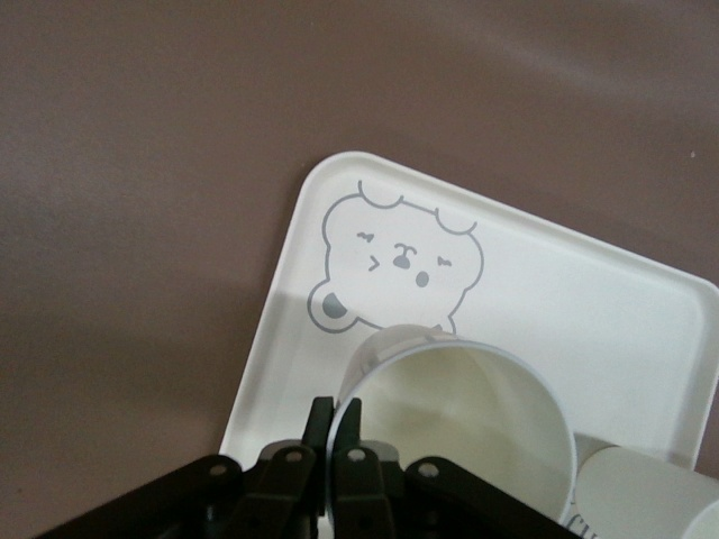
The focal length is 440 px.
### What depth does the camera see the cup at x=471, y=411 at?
Close to 19.8 centimeters.

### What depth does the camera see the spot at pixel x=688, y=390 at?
Close to 29.9 centimeters.

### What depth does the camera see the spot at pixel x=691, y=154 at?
Close to 30.3 centimeters.

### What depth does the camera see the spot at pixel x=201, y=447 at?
Close to 24.3 centimeters.

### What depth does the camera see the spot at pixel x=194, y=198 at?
Close to 24.0 centimeters.

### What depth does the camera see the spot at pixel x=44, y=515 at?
Close to 22.9 centimeters.

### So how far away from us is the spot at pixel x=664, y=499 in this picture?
Looks like 22.9 centimeters.

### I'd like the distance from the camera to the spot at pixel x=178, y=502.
Looks like 9.8 centimeters.

